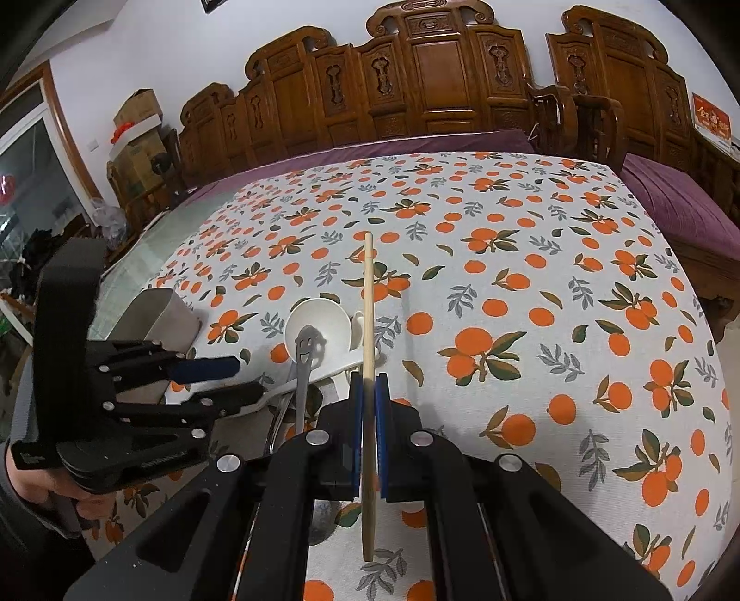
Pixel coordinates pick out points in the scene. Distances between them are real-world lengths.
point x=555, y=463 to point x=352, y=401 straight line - 13 cm
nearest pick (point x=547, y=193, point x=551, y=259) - point x=551, y=259
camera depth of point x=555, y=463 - 12 cm
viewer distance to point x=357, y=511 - 14 cm
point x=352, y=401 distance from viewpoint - 10 cm
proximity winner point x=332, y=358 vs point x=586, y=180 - point x=332, y=358
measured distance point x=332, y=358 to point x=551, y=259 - 22 cm
